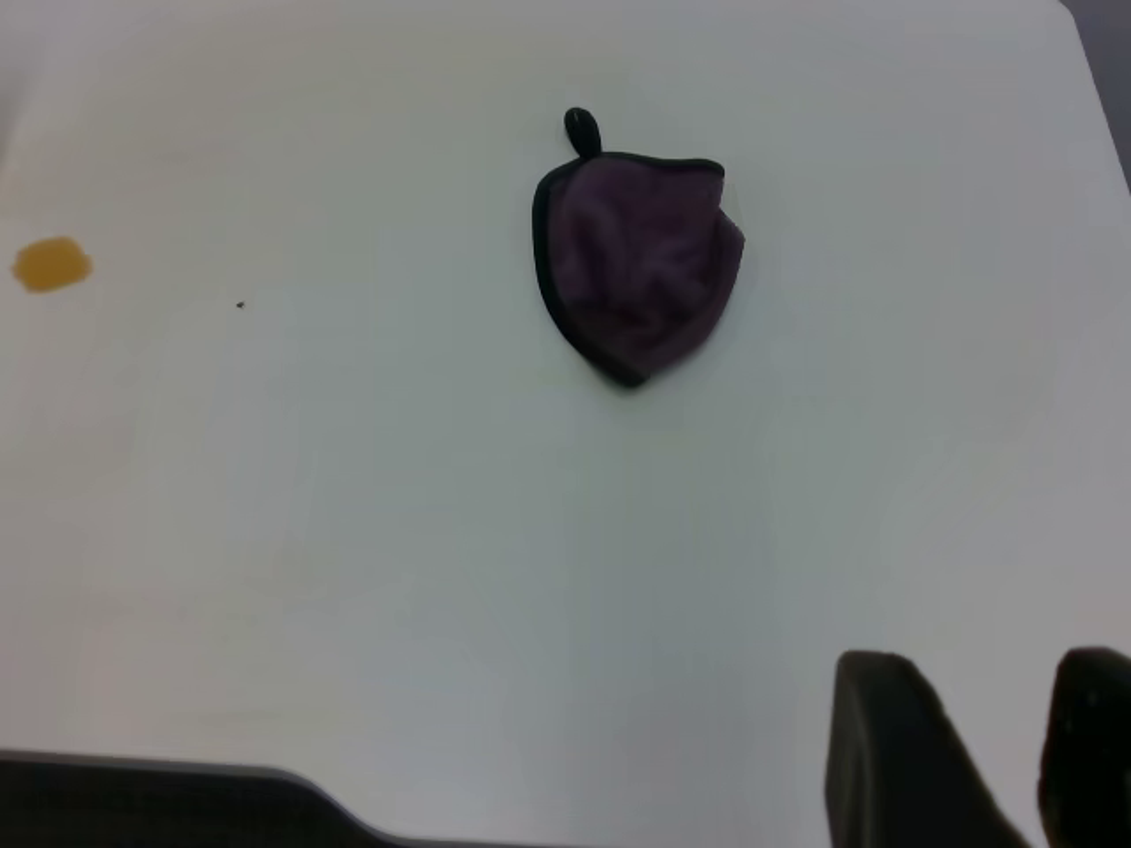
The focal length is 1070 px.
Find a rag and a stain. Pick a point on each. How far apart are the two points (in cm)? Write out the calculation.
Rag: pixel (640, 265), depth ≈ 58.7 cm
Stain: pixel (52, 265), depth ≈ 58.9 cm
Difference in the image plane ≈ 32.0 cm
Depth difference = 58.9 - 58.7 = 0.2 cm
Total distance = √(difference in the image plane² + depth difference²) = √(32.0² + 0.2²) = 32.0 cm
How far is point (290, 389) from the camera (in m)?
0.555
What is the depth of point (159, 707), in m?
0.468
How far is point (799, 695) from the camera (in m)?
0.484
